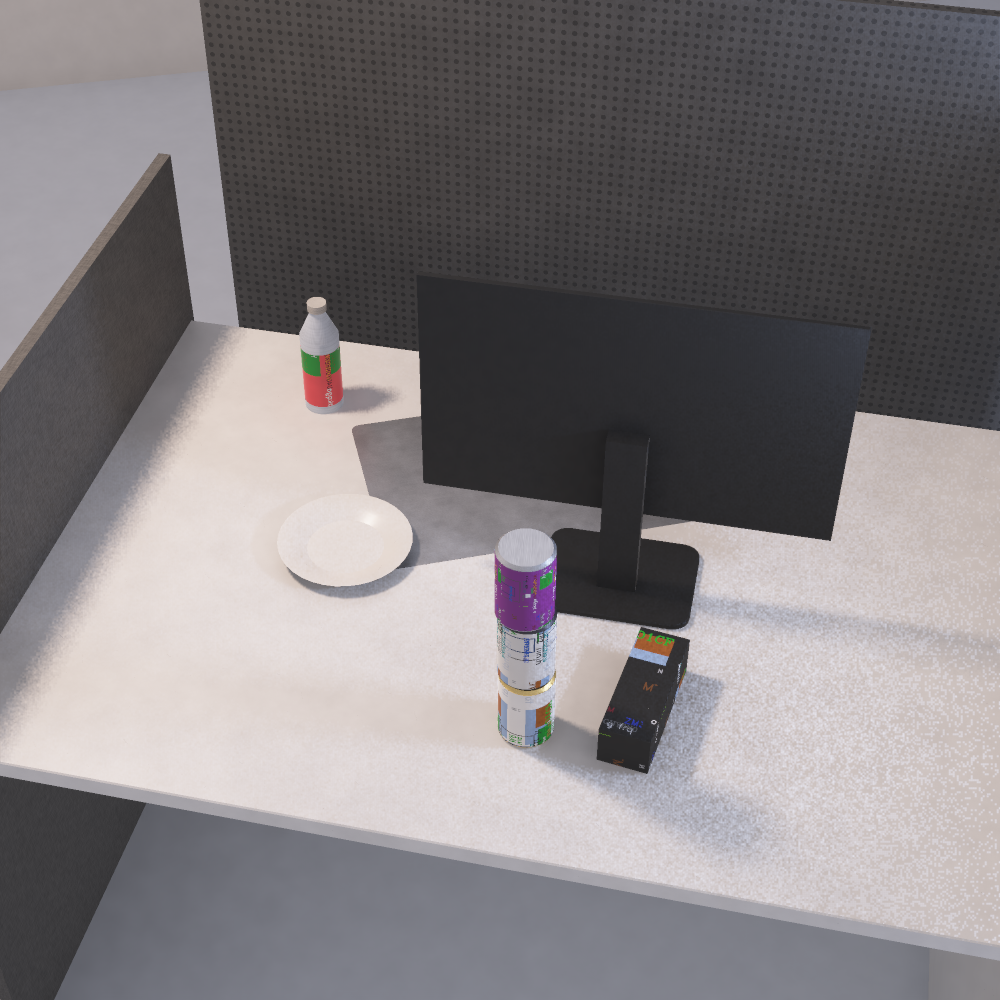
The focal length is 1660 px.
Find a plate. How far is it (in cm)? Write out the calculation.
Position in the image: (344, 540)
Edge pixels: (277, 540), (411, 540)
Apparent size = 411 - 277 = 134 px
Real size ≈ 19.6 cm
Depth = focal length * real size / apparent size = 1660 * 19.6 / 134 = 242.8 cm
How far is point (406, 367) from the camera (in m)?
2.763
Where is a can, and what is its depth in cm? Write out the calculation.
Position in the image: (525, 579)
Edge pixels: (523, 631), (526, 528)
Apparent size = sqrt((526 - 523)^2 + (631 - 528)^2) = 103 px
Real size ≈ 12.6 cm
Depth = focal length * real size / apparent size = 1660 * 12.6 / 103 = 203.1 cm
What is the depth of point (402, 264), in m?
2.996
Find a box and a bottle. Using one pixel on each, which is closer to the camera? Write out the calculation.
Box: at (643, 700), depth ≈ 213.7 cm
Bottle: at (321, 360), depth ≈ 259.7 cm
Comparison: 213.7 < 259.7
Closer to the camera: box
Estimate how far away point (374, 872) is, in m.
2.888
